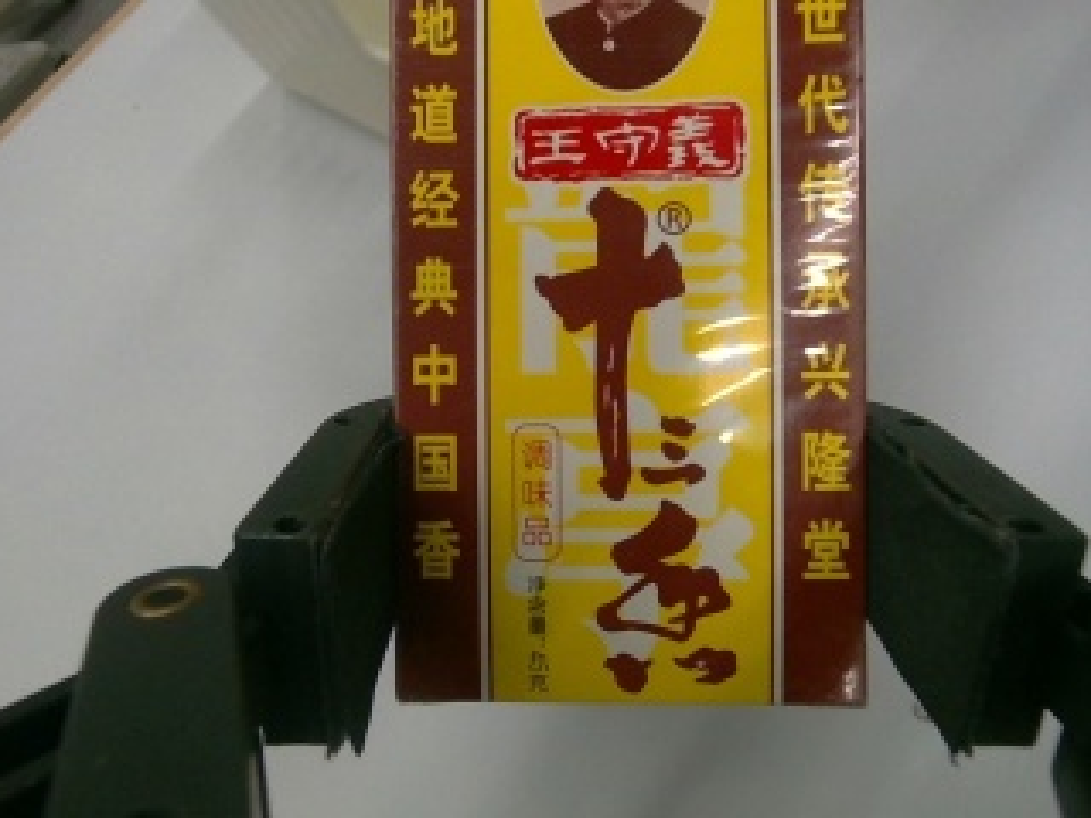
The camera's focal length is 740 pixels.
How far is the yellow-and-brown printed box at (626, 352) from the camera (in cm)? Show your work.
Physical size ≈ 5.2 cm
Endpoints: (397, 352), (864, 352)
Size in the image = 864 − 397 = 467 px
Depth = focal length × physical size / size in the image = 740 × 5.2 / 467 = 8.2 cm
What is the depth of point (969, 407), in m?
0.159
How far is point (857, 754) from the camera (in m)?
0.140
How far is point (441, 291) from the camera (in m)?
0.083
